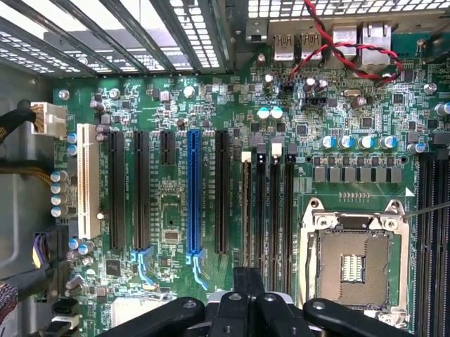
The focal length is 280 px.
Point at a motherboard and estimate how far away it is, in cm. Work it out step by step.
Position in the image: (202, 175)
Edge pixels: (55, 193), (419, 187)
Size in the image = √((419 − 55)² + (193 − 187)²) = 364 px
Physical size ≈ 27.2 cm
Distance = focal length × physical size / size in the image = 280 × 27.2 / 364 = 20.9 cm
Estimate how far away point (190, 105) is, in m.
0.209
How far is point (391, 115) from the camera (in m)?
0.196
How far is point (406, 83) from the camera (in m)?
0.194
